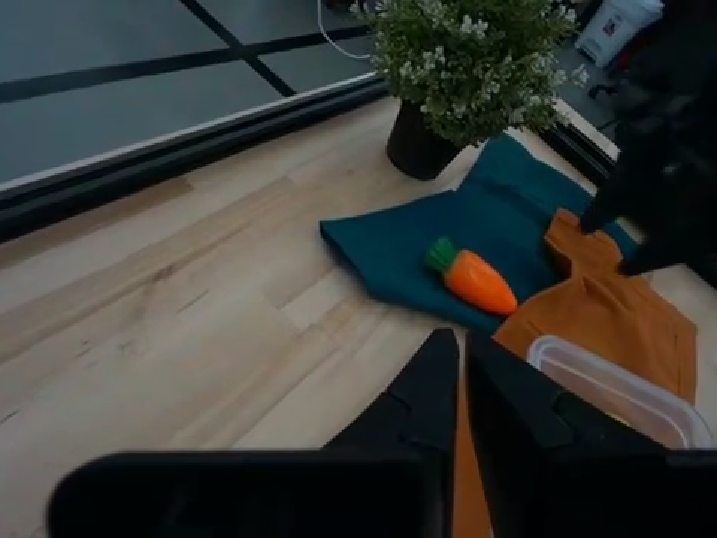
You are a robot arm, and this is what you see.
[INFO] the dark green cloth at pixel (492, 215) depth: 52 cm
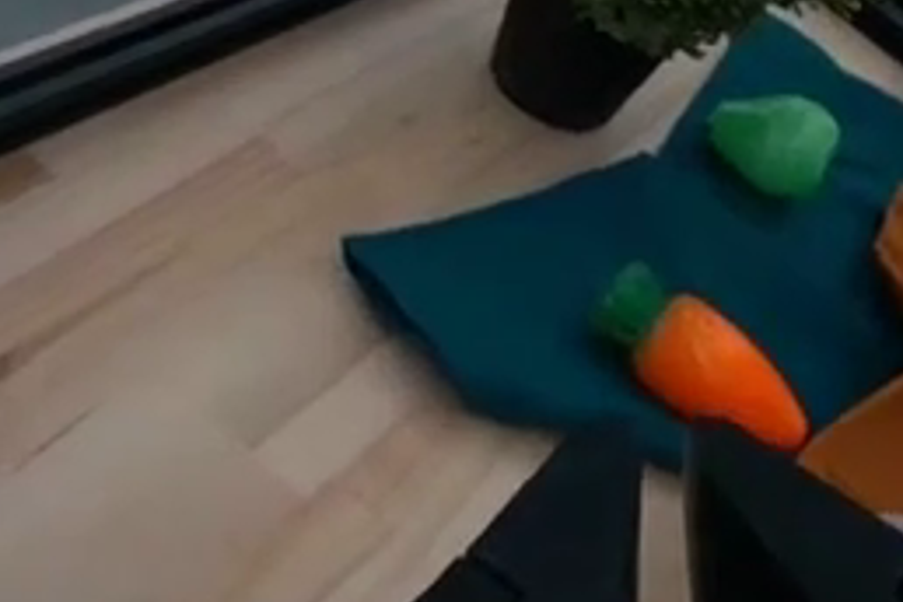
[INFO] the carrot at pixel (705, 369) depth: 41 cm
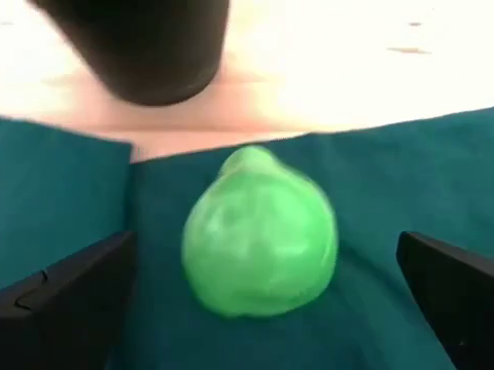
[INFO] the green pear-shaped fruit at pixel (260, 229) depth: 10 cm
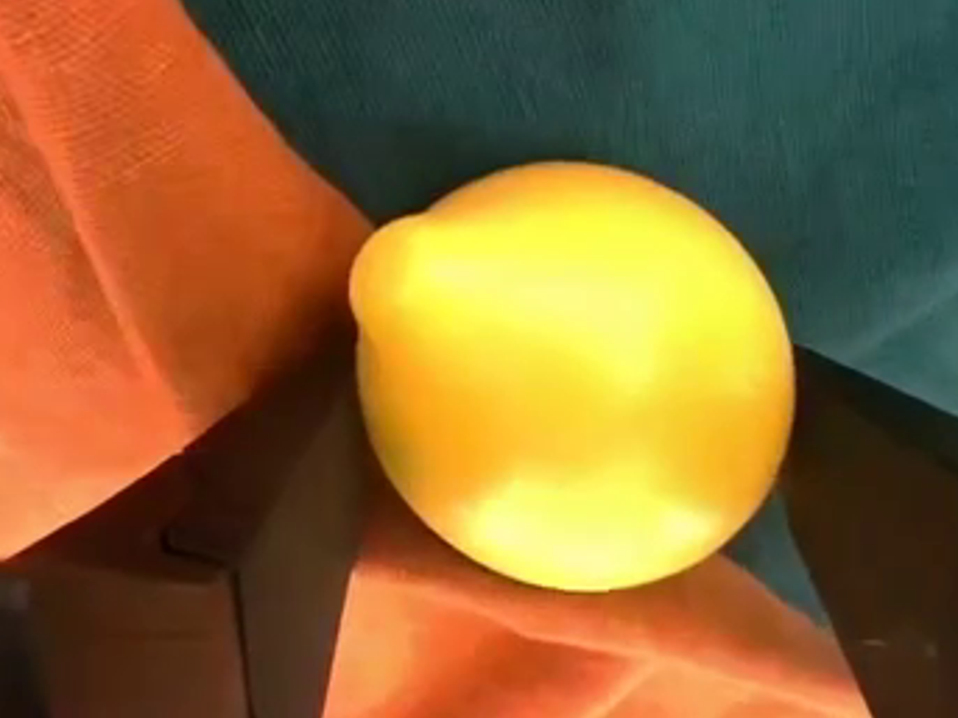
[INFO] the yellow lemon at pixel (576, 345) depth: 9 cm
